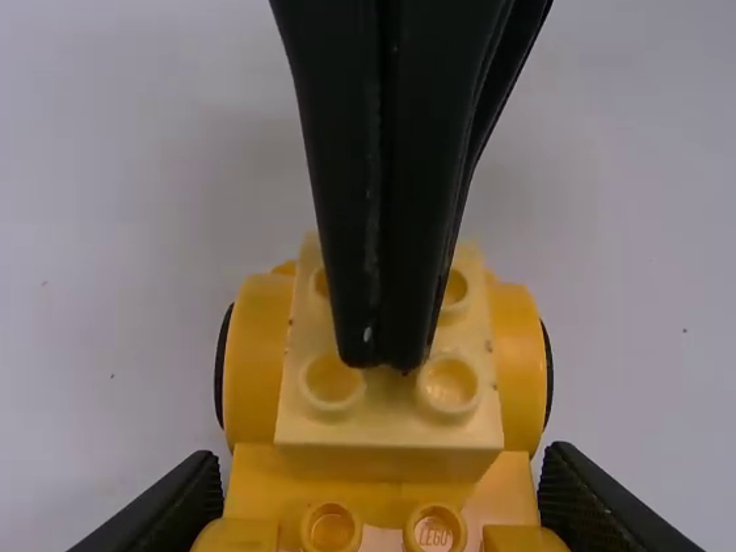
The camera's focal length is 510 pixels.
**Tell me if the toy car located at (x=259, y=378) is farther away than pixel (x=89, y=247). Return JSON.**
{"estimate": false}

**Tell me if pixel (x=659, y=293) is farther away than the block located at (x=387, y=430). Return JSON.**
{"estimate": true}

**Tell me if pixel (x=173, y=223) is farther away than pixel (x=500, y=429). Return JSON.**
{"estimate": true}

